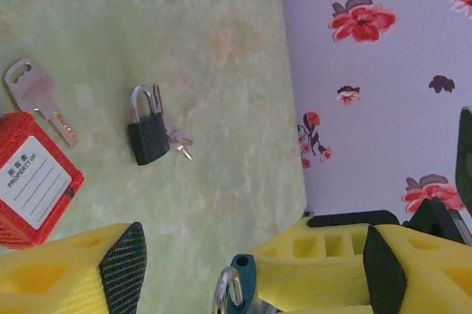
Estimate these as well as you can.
Prompt: Camera's view: is leftward or rightward the way to push the silver key seen at (34, 94) so it ends up touching the small black padlock seen at (147, 140)?
A. leftward
B. rightward
Response: B. rightward

Prompt: Suppose you list the objects from nearest to farthest relative to the camera. Is the red padlock seen at (11, 180) listed later than the small black padlock seen at (147, 140)?
A. yes
B. no
Response: B. no

Prompt: If I push the red padlock seen at (11, 180) from its left side, will it move away from the centre or toward the centre of the photo?
A. away from the centre
B. toward the centre
Response: B. toward the centre

Prompt: When the wrist drifts left in the image from above the red padlock seen at (11, 180), is it going away from or toward the small black padlock seen at (147, 140)?
A. toward
B. away from
Response: B. away from

Prompt: If someone said the red padlock seen at (11, 180) is farther from the camera than the small black padlock seen at (147, 140), would they be wrong or right?
A. right
B. wrong
Response: B. wrong

Prompt: Would the silver key seen at (34, 94) be cut away before the middle if you cropped the photo bit by bit from its right side?
A. no
B. yes
Response: A. no

